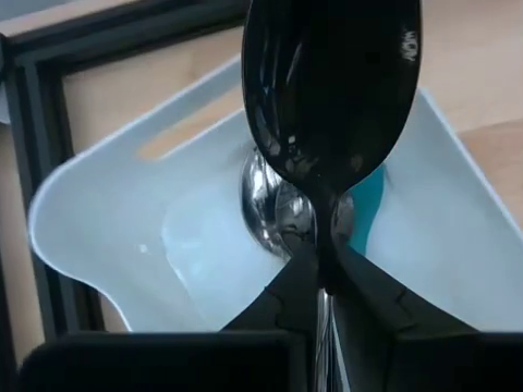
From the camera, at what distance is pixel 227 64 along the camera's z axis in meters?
0.203

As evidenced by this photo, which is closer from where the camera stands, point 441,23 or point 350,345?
point 350,345

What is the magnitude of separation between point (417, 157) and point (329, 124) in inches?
4.56

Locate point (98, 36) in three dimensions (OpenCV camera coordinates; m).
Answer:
(-0.093, -0.091, 0.211)

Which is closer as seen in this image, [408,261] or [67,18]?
[408,261]

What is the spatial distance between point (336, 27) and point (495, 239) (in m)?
0.152

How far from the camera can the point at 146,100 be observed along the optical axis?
0.217 m

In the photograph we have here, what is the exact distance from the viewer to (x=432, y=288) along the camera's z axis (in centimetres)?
17.5

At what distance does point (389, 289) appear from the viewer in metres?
0.073

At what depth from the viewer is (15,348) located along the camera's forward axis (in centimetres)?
20.5

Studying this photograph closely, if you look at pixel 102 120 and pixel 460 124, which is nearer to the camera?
pixel 460 124

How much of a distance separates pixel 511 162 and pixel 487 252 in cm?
5.1

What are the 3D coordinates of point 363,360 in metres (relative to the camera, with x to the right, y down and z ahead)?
(0.021, 0.034, 0.070)

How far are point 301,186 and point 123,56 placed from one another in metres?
0.174

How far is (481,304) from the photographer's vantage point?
17.1cm

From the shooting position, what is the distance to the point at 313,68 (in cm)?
8.9

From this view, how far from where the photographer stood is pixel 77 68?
0.223 m
